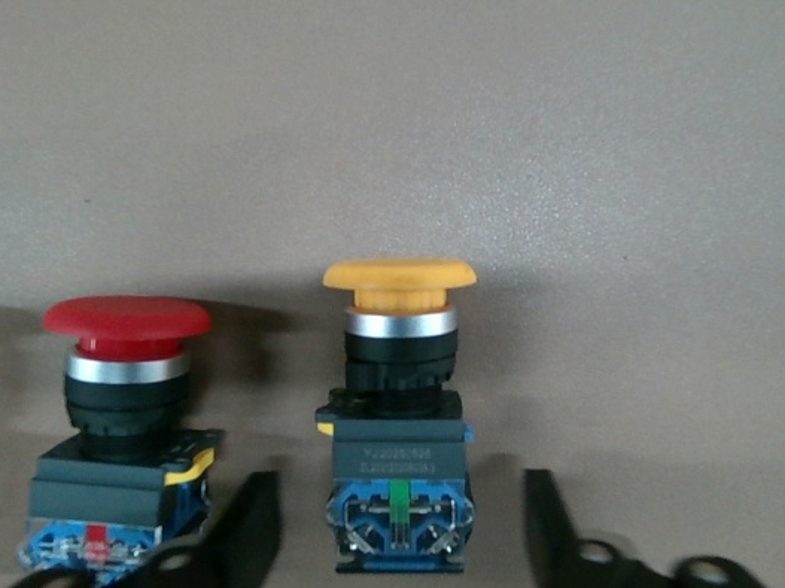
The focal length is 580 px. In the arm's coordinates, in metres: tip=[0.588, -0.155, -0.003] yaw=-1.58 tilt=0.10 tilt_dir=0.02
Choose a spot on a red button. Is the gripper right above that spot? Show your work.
Red button: pixel (125, 329)
Where the gripper would land: (400, 493)
Error right in the image ≈ -0.065 m
Error up in the image ≈ 0.049 m
Image right, in the arm's axes = (cos(yaw), sin(yaw)) = (cos(-1.58), sin(-1.58)) = (-0.009, -1.000)
Image up, in the arm's axes = (-sin(yaw), cos(yaw)) = (1.000, -0.009)
Move = error right * image right + error up * image up = -0.065 * (-0.009, -1.000) + 0.049 * (1.000, -0.009) = (0.050, 0.065) m
Goal = tip + move = (0.588, -0.155) + (0.050, 0.065) = (0.638, -0.090) m
Distance to move = sqrt(0.050^2 + 0.065^2) = 0.082 m
Lined up (within 0.02 m)? 0.082 >= 0.02, so no
